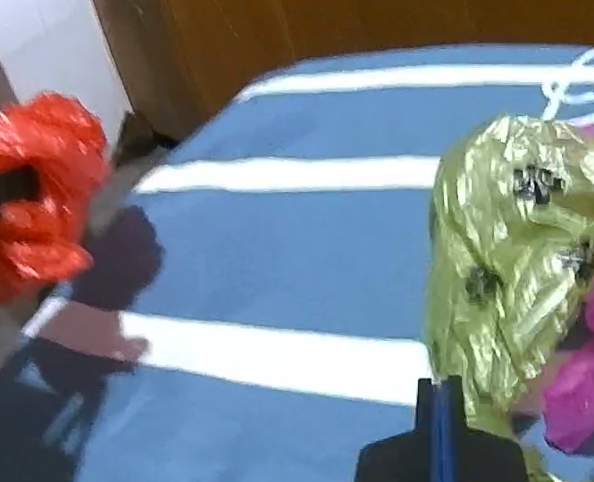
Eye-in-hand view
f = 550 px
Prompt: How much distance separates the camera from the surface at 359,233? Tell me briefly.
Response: Close to 0.273 meters.

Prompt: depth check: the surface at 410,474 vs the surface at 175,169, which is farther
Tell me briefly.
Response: the surface at 175,169

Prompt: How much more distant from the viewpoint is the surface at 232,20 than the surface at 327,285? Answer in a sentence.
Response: That's about 1.043 meters.

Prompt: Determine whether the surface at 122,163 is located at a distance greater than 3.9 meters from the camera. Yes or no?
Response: No

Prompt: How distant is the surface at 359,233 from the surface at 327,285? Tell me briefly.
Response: Just about 0.037 meters.

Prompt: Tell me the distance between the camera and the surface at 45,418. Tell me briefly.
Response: 0.240 meters, roughly.

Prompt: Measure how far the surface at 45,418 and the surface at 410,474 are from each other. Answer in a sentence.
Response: I'd say 0.217 meters.

